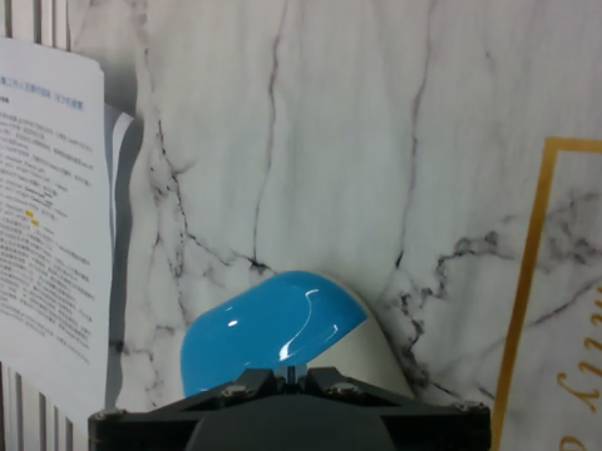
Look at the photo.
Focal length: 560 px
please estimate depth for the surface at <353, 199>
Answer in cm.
30.0cm
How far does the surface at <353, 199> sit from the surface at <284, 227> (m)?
0.050m
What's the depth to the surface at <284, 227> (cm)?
33.0cm
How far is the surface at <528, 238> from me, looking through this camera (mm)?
253mm
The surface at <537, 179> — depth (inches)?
9.7in
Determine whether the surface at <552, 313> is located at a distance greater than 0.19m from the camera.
yes
